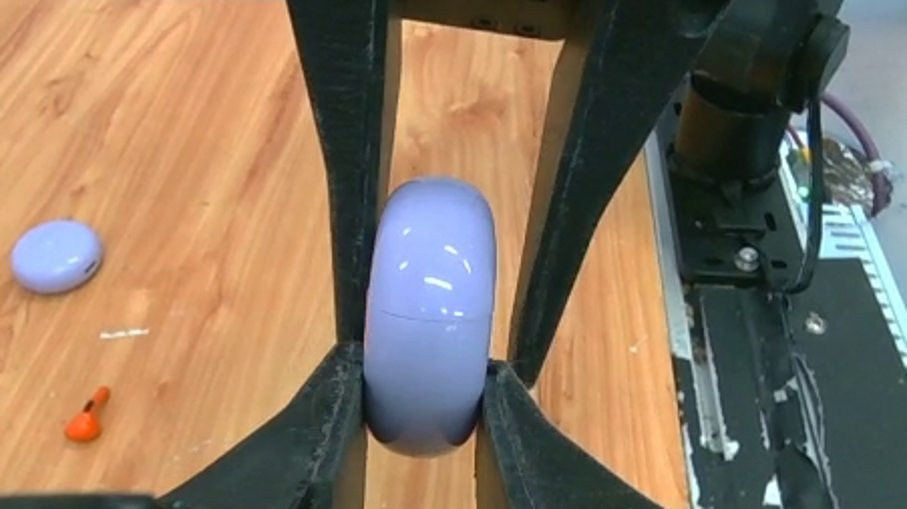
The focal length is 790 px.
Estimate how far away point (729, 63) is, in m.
0.41
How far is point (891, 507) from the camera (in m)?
0.34
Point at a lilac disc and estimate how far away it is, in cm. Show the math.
Position in the image: (57, 254)
Endpoints: (11, 256), (101, 256)
Apparent size = 101 - 11 = 90 px
Real size ~ 5.0 cm
Depth = focal length * real size / apparent size = 790 * 5.0 / 90 = 43.9 cm
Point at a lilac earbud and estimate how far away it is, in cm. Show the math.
Position in the image: (433, 282)
Endpoints: (417, 455), (440, 179)
Apparent size = sqrt((440 - 417)**2 + (455 - 179)**2) = 277 px
Real size ~ 4.6 cm
Depth = focal length * real size / apparent size = 790 * 4.6 / 277 = 13.1 cm
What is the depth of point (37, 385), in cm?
40.7
